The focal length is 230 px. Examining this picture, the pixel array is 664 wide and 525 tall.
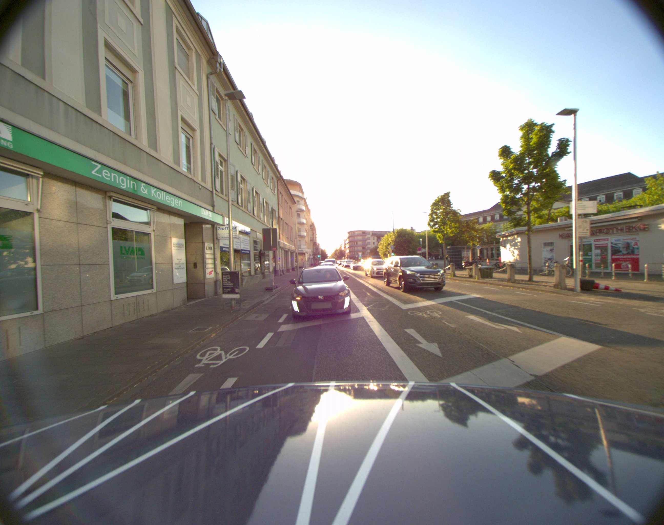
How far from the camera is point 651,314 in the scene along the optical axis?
6.21m

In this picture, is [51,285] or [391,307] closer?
[51,285]

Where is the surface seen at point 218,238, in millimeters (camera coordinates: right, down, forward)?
(-5416, -1234, 10998)

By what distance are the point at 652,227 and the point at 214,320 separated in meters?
23.9

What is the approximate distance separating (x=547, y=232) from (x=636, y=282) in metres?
10.6

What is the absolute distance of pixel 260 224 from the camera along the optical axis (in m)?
18.6

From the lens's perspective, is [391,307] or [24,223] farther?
[391,307]

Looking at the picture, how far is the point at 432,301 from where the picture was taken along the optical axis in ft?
28.2

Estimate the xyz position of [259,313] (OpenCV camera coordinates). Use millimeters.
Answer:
(-2489, 1649, 7886)

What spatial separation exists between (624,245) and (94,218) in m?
26.8

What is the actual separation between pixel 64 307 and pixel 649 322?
41.9ft

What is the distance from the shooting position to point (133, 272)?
21.1 feet

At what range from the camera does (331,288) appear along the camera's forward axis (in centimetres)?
676

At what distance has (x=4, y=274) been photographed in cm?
410

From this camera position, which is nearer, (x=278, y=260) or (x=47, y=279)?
(x=47, y=279)

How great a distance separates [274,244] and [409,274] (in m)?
7.31

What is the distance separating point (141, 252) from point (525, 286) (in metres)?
15.8

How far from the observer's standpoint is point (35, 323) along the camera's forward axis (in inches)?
163

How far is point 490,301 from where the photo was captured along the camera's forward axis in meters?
8.34

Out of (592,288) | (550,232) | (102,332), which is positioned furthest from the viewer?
(550,232)

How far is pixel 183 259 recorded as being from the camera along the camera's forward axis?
8.45 m

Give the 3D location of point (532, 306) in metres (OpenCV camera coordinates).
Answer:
(6.40, 1.32, 7.50)

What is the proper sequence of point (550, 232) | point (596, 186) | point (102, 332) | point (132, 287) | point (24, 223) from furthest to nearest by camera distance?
point (596, 186)
point (550, 232)
point (132, 287)
point (102, 332)
point (24, 223)
